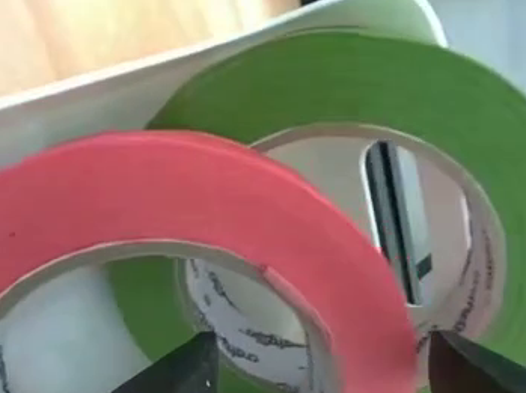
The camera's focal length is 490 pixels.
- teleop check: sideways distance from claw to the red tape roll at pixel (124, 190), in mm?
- Probably 38 mm to the left.
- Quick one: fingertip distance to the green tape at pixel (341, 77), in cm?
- I estimate 5.9 cm.
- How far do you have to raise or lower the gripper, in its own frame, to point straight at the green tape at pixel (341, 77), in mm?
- Go 57 mm up.
